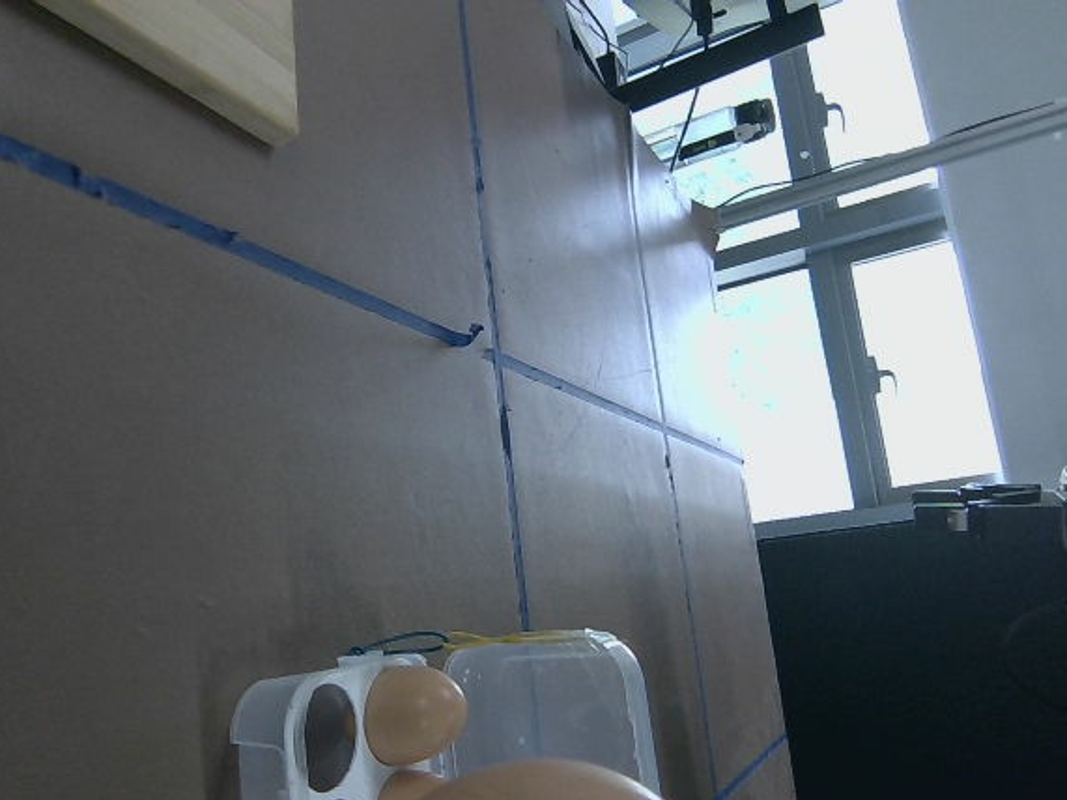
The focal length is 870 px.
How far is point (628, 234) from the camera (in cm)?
100.7
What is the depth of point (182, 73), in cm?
38.2
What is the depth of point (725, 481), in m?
1.21
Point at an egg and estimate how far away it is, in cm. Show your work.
Pixel: (417, 711)
Edges: (365, 715), (466, 715)
Apparent size = 466 - 365 = 101 px
True size ≈ 4.5 cm
Depth = focal length · true size / apparent size = 870 · 4.5 / 101 = 38.8 cm
